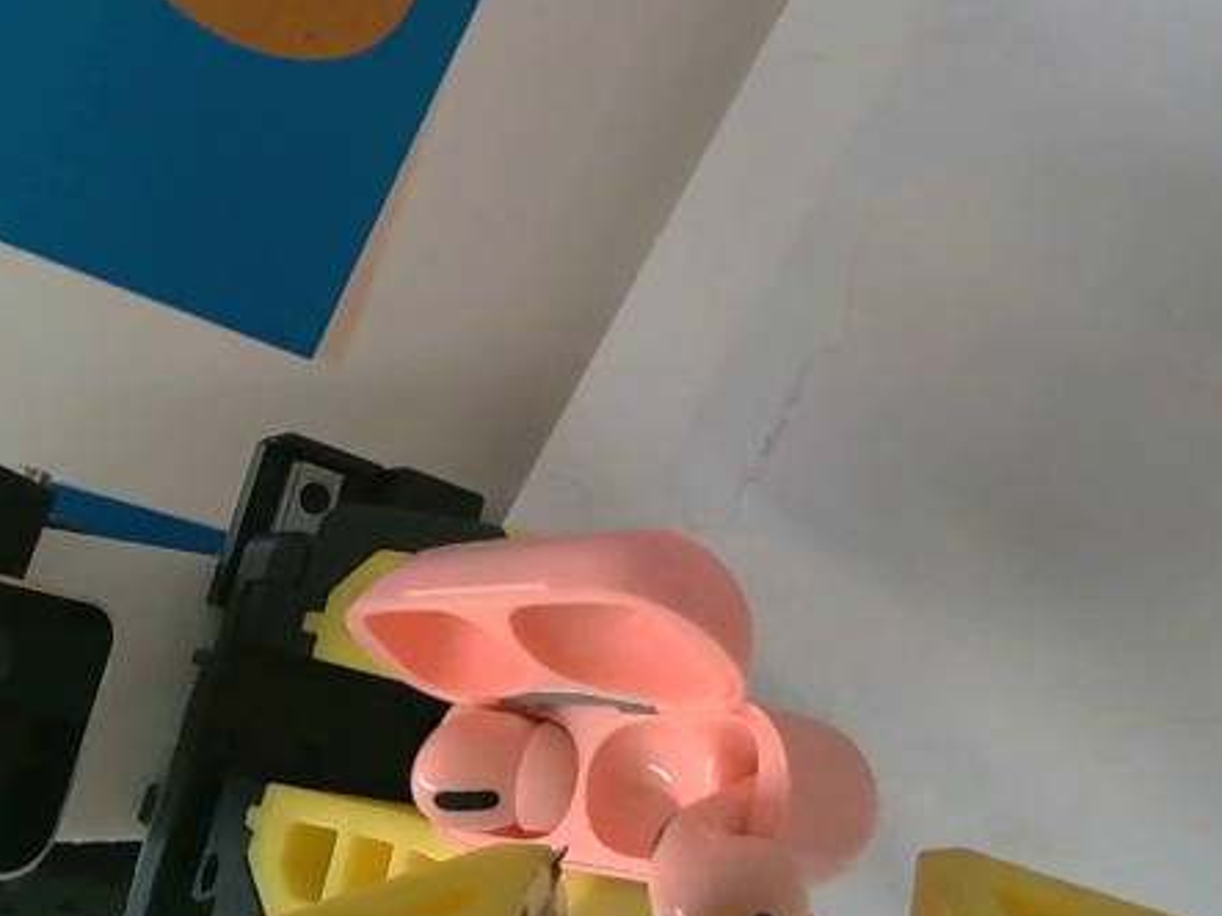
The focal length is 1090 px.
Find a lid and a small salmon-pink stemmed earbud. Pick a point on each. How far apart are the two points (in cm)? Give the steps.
Lid: pixel (619, 616), depth ≈ 12.3 cm
Small salmon-pink stemmed earbud: pixel (495, 771), depth ≈ 13.3 cm
Gap in the image plane ≈ 2.6 cm
Depth gap = 13.3 - 12.3 = 1.0 cm
Straight-line distance = sqrt(gap in the image plane^2 + depth gap^2) = sqrt(2.6^2 + 1.0^2) = 2.8 cm
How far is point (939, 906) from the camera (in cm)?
8.1
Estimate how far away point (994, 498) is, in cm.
35.8
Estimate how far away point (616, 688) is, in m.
0.13
